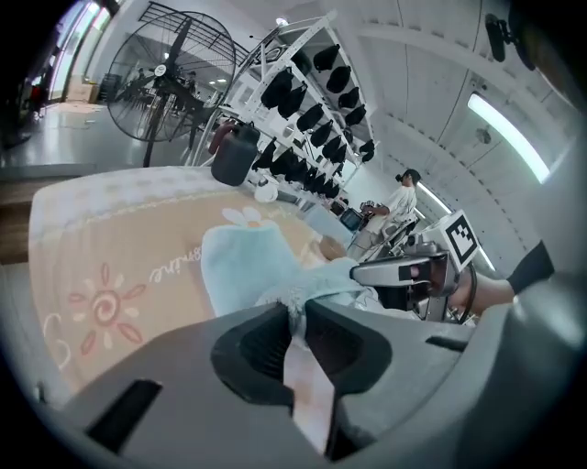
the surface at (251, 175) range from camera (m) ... 1.01
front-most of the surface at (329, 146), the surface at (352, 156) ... surface at (329, 146)
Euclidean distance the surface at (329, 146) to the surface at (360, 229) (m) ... 1.06
